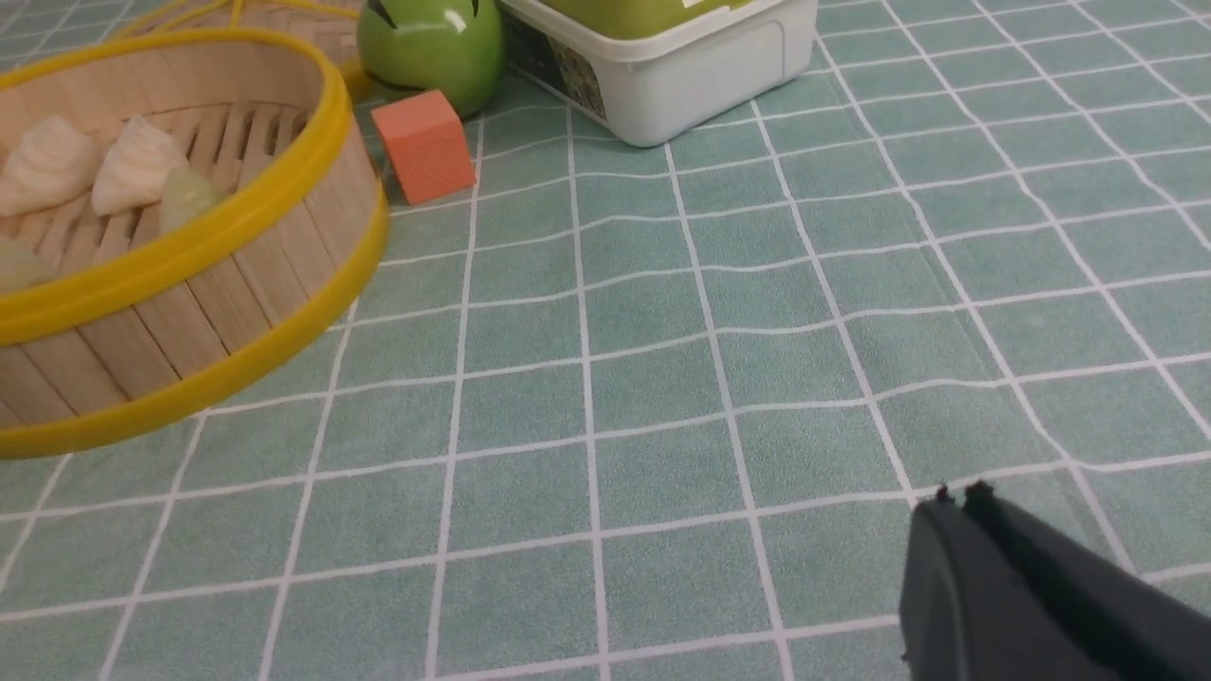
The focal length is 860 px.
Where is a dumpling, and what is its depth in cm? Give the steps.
Pixel: (145, 154)
Opposite edges: (107, 215), (165, 132)
Size in the image = sqrt((165 - 107)^2 + (215 - 132)^2) = 101 px
True size ≈ 4.5 cm
Depth = focal length * true size / size in the image = 860 * 4.5 / 101 = 38.3 cm
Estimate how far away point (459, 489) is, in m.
0.284
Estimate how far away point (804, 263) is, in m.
0.348
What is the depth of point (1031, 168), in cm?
37.8
